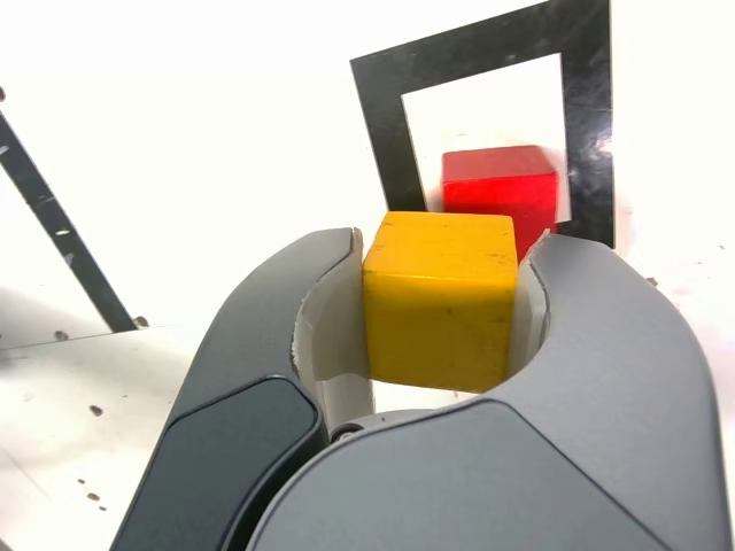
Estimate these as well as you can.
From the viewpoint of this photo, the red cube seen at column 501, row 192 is 160mm away.
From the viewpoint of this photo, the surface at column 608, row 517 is 49mm away.
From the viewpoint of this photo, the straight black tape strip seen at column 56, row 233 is 247mm away.
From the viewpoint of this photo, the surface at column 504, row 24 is 167mm away.
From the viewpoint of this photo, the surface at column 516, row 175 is 157mm away.
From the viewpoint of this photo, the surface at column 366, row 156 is 199mm away.
